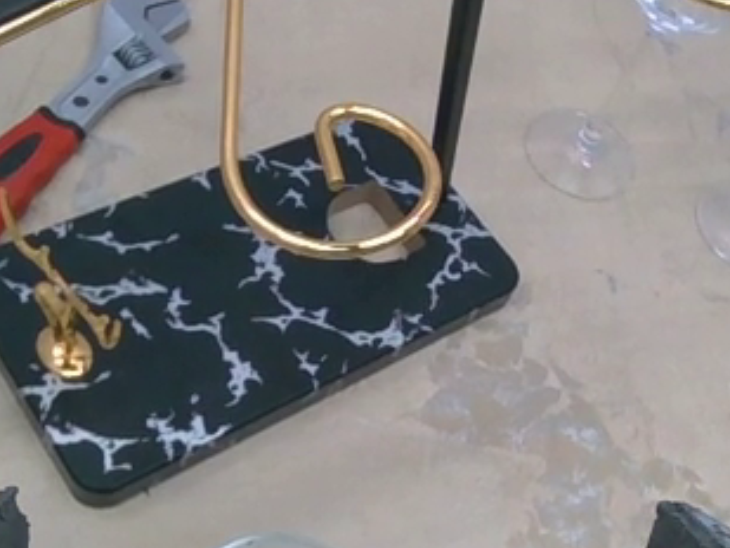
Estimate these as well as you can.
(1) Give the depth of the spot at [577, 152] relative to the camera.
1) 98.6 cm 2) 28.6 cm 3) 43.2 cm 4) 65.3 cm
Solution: 4
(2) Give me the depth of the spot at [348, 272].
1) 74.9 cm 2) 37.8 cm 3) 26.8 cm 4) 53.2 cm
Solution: 4
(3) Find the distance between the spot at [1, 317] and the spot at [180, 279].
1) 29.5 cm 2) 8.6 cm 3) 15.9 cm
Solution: 2
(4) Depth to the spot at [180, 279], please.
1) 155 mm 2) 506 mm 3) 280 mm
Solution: 2
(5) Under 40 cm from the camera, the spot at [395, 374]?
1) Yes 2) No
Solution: 2
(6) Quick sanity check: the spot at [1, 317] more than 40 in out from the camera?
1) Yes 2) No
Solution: 2
